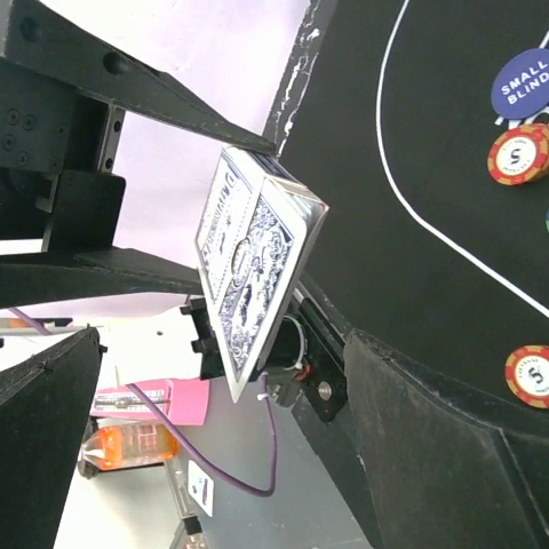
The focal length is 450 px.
Input: Looking at this frame, how far are the fingertips from the blue disc at pixel [527, 82]? Tell me briefly.
Output: Approximately 0.316 m.
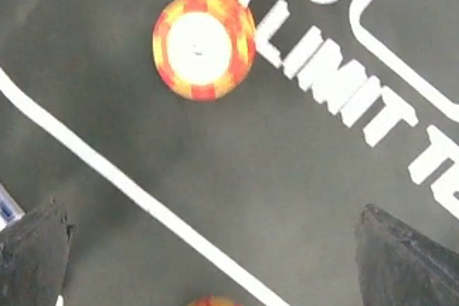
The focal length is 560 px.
Input: Looking at this frame, how far are the fingertips from the orange-and-red chip at pixel [206, 30]? Tell me briefly.
Output: Approximately 0.103 m.
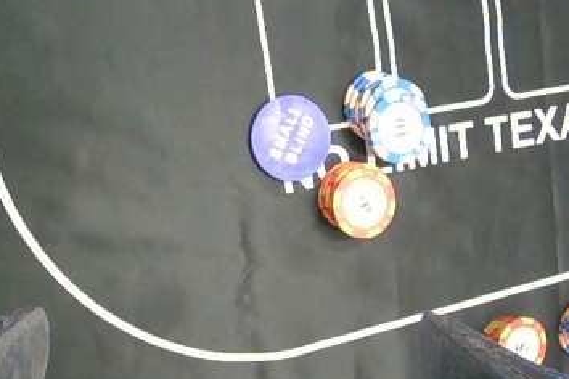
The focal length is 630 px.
Input: Looking at this frame, how far are the fingertips from the blue disc at pixel [291, 127]? Tell me briefly.
Output: Approximately 0.222 m.
